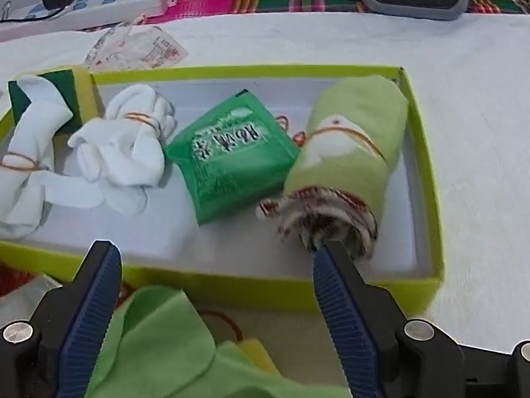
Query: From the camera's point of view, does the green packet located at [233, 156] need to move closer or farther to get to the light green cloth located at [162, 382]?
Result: closer
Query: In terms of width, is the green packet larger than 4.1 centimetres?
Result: yes
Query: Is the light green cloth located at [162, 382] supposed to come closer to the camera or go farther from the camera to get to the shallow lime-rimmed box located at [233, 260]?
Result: farther
